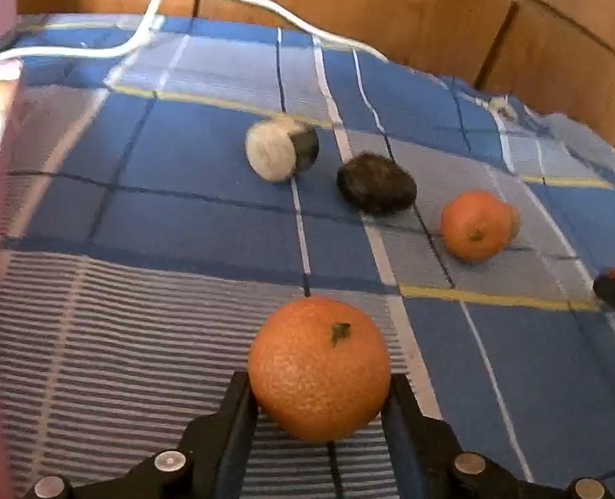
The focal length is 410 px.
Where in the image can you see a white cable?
(253, 1)

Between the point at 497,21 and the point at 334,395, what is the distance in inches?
21.98

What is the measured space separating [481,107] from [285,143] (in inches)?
10.04

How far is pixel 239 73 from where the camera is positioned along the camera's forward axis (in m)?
0.322

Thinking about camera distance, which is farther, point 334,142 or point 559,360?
point 334,142

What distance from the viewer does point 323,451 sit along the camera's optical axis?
120 mm

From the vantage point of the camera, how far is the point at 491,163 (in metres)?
0.336

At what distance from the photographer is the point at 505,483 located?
6.2cm

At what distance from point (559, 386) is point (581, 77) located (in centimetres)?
57.8

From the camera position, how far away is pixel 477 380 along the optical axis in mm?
159

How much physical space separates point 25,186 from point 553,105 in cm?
68.4

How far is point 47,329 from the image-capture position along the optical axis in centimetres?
12.3

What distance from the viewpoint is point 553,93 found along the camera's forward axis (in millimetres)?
532

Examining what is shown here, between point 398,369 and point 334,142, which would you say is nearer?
point 398,369

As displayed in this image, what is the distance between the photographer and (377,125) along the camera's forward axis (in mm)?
316

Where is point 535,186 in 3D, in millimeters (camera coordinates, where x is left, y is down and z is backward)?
(-209, -61, -334)

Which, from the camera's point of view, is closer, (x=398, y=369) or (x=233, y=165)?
(x=398, y=369)

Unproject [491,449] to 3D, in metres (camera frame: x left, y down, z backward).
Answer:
(-0.072, 0.077, -0.135)
